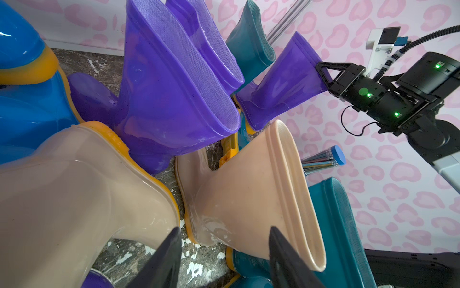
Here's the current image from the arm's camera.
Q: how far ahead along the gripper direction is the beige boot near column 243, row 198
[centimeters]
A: 10.9 cm
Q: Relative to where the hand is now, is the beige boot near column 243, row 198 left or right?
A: right
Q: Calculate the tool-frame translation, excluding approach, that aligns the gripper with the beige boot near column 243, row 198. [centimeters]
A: right: 2.7 cm, then down: 8.0 cm
